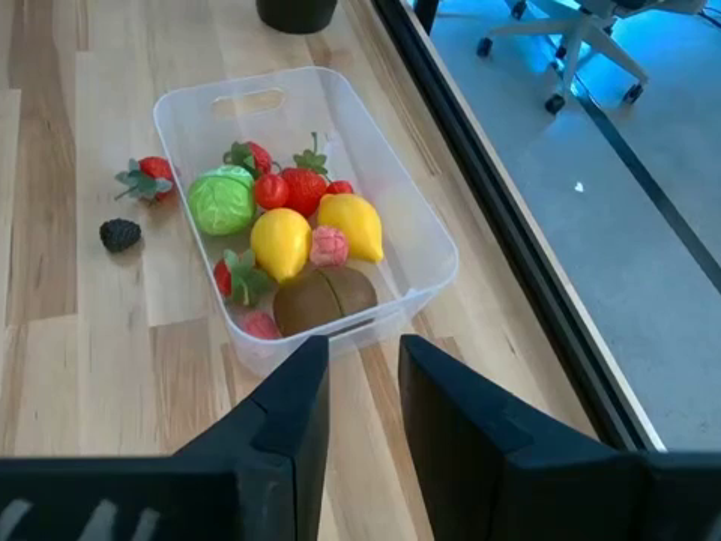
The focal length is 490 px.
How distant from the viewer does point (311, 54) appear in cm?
48.8

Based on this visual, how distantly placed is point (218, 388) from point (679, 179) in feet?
6.55

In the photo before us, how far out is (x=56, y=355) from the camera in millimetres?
290

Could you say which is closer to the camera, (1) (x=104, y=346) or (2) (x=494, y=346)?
(1) (x=104, y=346)

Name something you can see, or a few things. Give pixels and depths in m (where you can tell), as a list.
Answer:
- brown kiwi (323, 295): 0.303 m
- dark berry (120, 233): 0.325 m
- clear tupperware (419, 247)
- strawberry (147, 179): 0.343 m

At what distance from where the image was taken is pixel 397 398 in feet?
1.04

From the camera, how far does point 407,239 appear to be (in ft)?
1.16

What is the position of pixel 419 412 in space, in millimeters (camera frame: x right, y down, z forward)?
(11, 26, 89)

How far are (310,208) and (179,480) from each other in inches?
12.99

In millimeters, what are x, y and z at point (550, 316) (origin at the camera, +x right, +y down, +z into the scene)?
(136, 33, 362)

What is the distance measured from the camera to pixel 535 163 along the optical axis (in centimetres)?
173.0

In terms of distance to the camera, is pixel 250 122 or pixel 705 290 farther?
pixel 705 290

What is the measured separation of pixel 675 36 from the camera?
2334mm

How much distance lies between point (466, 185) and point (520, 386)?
0.580 ft

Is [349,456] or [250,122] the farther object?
[250,122]

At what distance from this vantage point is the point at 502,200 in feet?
1.35

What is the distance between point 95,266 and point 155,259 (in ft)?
0.13

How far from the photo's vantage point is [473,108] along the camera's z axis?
6.018ft
